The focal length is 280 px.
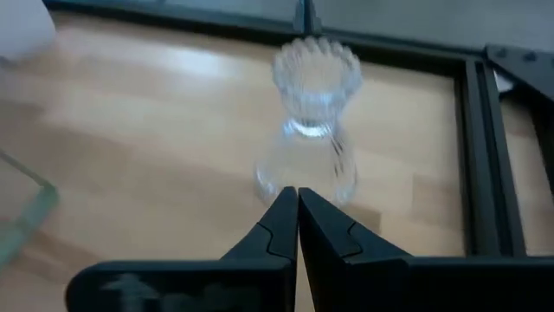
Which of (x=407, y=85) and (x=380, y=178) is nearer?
(x=380, y=178)

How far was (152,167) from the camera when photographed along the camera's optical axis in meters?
0.202

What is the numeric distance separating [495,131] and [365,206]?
10.0cm

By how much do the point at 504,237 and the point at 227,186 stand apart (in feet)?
0.538

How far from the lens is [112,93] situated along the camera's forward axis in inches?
9.69

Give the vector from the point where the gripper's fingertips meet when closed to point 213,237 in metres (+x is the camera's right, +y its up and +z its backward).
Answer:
(-0.049, -0.032, -0.064)

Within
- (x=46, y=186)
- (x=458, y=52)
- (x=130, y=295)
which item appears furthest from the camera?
(x=458, y=52)

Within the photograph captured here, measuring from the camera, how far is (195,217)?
18.1cm

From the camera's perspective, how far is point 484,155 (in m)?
0.177

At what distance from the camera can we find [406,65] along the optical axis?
0.248 m

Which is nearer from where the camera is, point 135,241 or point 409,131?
point 135,241

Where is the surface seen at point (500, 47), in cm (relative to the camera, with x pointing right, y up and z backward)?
(18.2, 8.8, -22.5)

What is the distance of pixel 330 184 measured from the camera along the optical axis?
19.1 cm

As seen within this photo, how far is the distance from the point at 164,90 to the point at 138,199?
0.340 ft

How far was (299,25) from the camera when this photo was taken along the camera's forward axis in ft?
0.848

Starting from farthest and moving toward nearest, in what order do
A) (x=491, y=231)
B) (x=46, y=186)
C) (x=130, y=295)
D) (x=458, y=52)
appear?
(x=458, y=52)
(x=46, y=186)
(x=491, y=231)
(x=130, y=295)

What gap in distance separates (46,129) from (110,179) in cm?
8.2

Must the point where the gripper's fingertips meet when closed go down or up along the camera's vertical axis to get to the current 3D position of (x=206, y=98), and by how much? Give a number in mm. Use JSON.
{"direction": "up", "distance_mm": 67}

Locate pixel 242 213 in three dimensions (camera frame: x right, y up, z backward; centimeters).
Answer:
(-2.1, -3.7, -18.1)

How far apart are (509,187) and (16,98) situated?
0.380 metres

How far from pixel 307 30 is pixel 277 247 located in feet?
0.766

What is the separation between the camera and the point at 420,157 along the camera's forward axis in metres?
0.200

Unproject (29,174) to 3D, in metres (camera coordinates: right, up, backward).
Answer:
(-0.176, -0.013, -0.199)

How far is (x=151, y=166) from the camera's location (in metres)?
0.203

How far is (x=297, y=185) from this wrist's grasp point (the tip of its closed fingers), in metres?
0.082

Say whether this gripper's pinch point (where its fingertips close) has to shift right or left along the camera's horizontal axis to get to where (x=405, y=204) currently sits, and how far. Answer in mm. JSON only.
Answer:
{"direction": "right", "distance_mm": 73}

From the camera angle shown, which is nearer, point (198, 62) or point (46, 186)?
point (46, 186)
